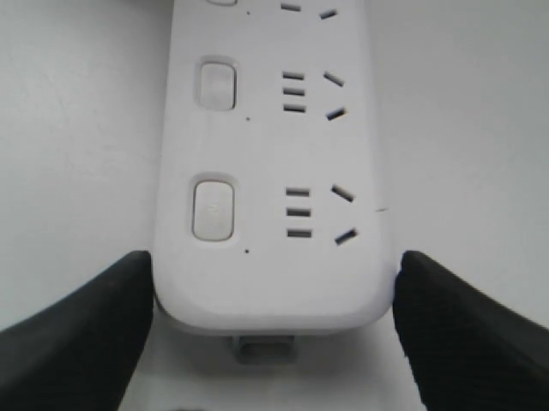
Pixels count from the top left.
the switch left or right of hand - left
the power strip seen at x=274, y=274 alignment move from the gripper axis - left by 0.001 m, up by 0.015 m
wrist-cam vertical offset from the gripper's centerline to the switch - up by 0.029 m
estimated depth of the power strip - 0.103 m
